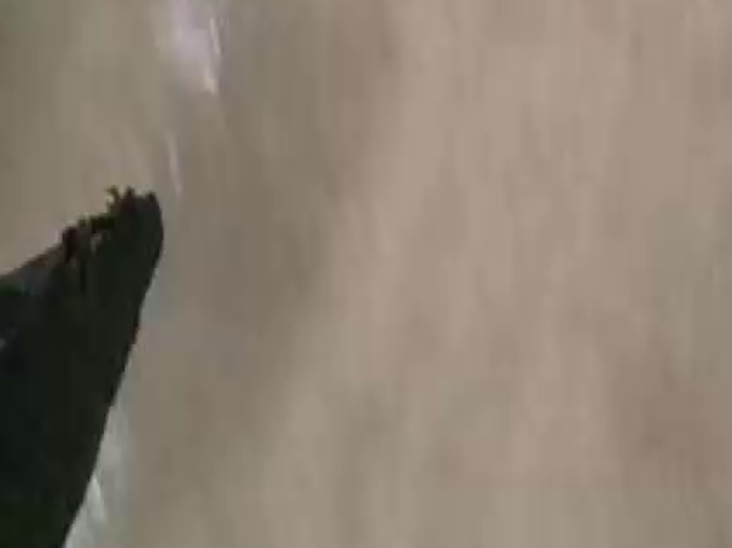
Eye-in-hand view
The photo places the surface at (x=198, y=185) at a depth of 38.0 centimetres.
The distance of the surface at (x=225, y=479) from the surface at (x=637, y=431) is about 16.7 centimetres.
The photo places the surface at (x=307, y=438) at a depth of 34.9 centimetres.
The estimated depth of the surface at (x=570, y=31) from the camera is 37.3 centimetres.
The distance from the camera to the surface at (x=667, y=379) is 33.3 centimetres.
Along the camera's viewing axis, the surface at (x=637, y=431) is 33.1 centimetres out.
